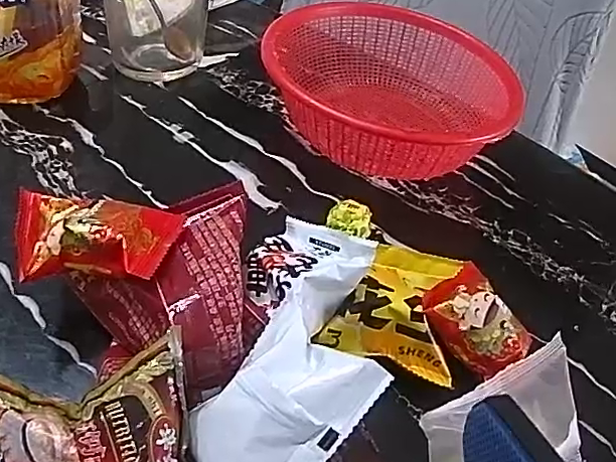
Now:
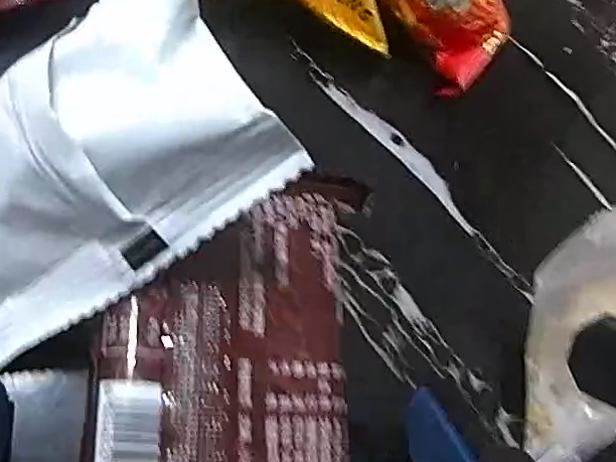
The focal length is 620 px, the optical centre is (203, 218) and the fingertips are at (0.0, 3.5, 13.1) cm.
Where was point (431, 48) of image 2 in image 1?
[480, 373]
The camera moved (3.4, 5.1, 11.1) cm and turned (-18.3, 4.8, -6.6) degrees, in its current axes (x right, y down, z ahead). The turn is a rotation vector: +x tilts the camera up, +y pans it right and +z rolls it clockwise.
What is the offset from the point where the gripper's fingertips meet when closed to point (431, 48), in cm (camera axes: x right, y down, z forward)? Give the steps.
In image 1: (480, 373)
Lens distortion: too large to triangulate
Estimated depth ≈ 17.8 cm
Right of the camera ≈ 7.1 cm
Down from the camera ≈ -5.3 cm
From the fingertips = (right, down, depth) - fingertips = (7.1, -5.3, 17.8) - (0.0, 3.5, 13.1) = (7.1, -8.8, 4.7) cm
If I closed now, would that point be between the fingertips? no
